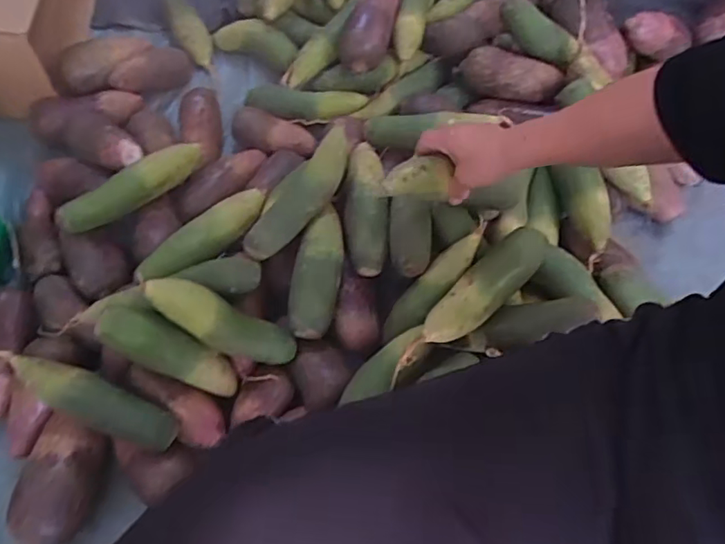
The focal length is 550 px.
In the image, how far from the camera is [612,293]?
2.407 feet

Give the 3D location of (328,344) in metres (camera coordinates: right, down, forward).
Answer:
(-0.046, 0.095, 0.717)

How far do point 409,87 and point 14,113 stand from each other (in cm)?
66.3

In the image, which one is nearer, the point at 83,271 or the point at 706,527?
the point at 706,527

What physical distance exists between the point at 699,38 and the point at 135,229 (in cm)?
104.9

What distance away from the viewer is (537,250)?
0.69 metres

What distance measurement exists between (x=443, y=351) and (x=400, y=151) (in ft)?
1.03

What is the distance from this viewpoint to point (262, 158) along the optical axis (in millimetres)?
850

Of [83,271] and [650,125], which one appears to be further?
[83,271]

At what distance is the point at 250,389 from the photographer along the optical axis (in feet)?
2.17

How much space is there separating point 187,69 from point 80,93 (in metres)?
0.19

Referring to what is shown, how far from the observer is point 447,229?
2.479 feet

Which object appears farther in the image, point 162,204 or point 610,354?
point 162,204

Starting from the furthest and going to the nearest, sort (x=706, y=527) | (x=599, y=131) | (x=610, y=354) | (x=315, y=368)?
(x=315, y=368) > (x=599, y=131) > (x=610, y=354) > (x=706, y=527)

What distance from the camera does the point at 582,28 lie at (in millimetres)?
840

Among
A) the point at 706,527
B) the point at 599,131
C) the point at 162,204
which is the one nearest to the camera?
the point at 706,527

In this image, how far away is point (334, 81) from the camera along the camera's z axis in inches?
36.40

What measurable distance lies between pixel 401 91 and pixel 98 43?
0.51 meters

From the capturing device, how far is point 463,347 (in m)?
0.71

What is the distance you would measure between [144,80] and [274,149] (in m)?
0.28

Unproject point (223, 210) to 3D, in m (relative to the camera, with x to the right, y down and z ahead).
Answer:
(-0.185, -0.081, 0.712)

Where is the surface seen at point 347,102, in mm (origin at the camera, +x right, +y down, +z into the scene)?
(-26, -281, 909)

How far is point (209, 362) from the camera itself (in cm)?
63.3
